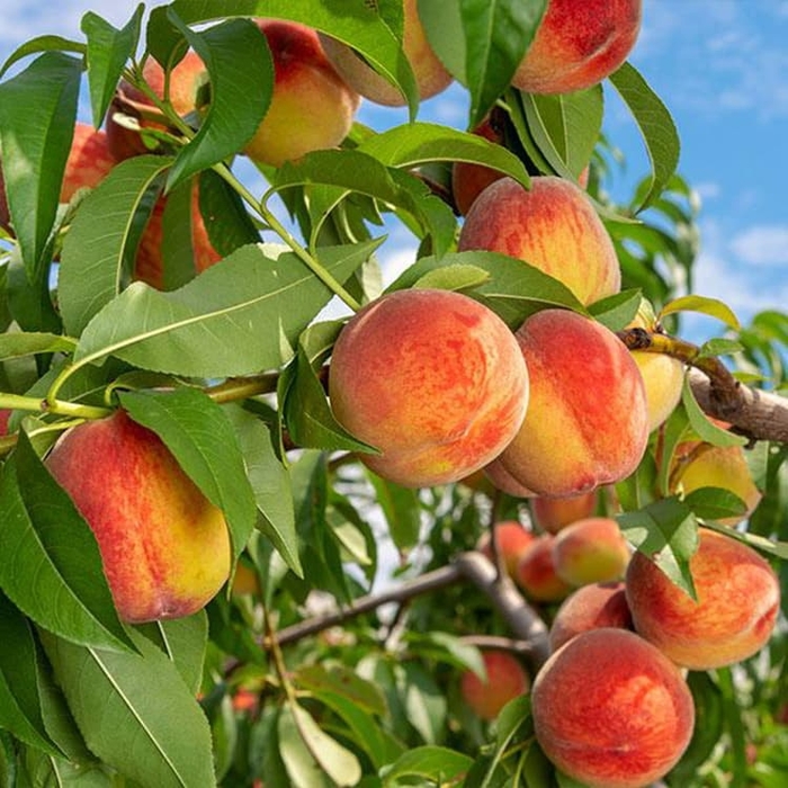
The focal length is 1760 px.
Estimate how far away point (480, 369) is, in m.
0.637
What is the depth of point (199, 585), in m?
0.636
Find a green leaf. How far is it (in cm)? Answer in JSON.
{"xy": [218, 314], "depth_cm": 64.2}
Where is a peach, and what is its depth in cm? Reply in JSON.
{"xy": [142, 519], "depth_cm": 61.6}
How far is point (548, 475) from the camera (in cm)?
70.4
